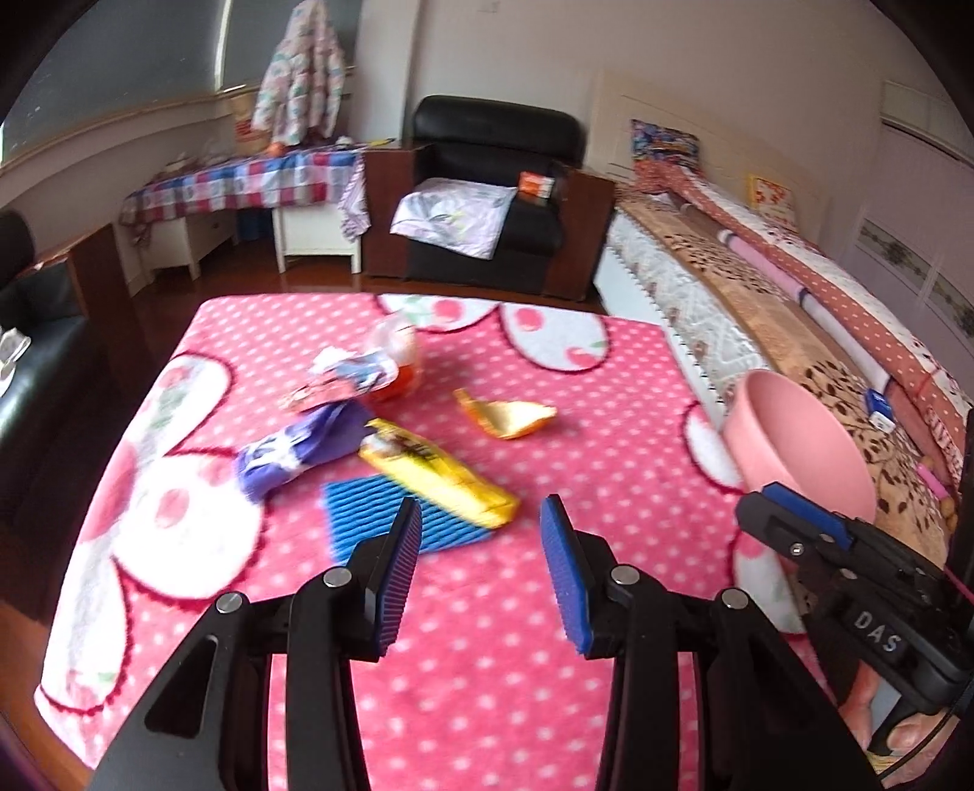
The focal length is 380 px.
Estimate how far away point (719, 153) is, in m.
1.363
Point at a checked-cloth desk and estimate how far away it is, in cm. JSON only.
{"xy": [244, 183], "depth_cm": 106.0}
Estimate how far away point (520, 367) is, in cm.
32.8
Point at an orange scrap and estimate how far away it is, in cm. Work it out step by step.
Pixel: (509, 417)
Endpoints: (462, 410), (544, 426)
Span in pixels = sqrt((544 - 462)**2 + (426 - 410)**2) = 84 px
Real span ~ 5.9 cm
Depth = focal length * real span / span in pixels = 380 * 5.9 / 84 = 26.7 cm
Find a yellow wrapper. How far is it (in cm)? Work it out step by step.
Pixel: (436, 472)
Endpoints: (369, 435), (509, 522)
Span in pixels = sqrt((509 - 369)**2 + (522 - 435)**2) = 165 px
Real span ~ 9.3 cm
Depth = focal length * real span / span in pixels = 380 * 9.3 / 165 = 21.4 cm
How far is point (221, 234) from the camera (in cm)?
147.1
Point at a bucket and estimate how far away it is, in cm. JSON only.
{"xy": [798, 439], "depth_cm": 36.5}
